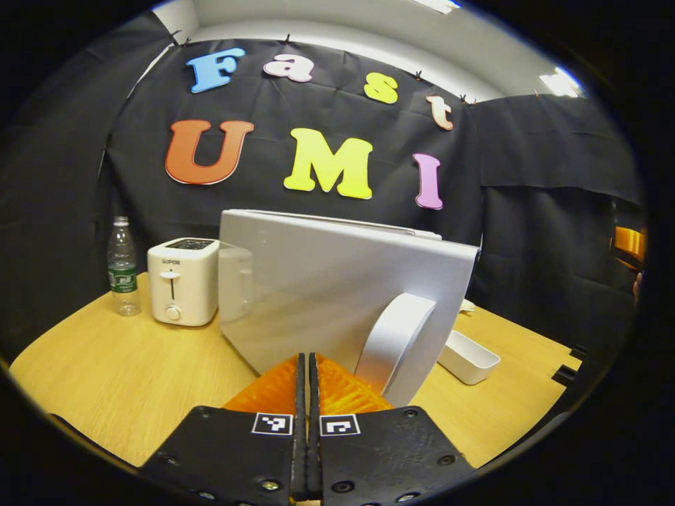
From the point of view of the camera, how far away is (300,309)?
7.01 inches

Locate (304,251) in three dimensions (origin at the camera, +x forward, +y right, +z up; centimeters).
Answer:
(17.4, -2.5, 0.1)

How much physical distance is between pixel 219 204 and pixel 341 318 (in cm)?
71.5

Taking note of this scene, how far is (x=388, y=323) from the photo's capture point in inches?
4.33

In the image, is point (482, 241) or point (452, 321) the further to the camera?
point (482, 241)

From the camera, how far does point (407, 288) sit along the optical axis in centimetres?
12.7

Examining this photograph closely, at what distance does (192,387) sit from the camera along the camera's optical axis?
0.193 meters

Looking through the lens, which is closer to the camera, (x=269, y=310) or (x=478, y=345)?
(x=269, y=310)

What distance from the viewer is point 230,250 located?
26.0 centimetres

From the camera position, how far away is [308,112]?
0.765 metres

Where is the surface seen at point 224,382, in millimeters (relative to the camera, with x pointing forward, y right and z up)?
(223, -140, -191)

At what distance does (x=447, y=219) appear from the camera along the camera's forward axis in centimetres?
98.3

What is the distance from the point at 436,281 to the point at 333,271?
0.070m

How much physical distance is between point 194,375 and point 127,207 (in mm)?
724

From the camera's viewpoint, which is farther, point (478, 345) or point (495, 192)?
point (495, 192)

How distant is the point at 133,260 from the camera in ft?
0.994

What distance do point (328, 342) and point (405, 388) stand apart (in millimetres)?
70
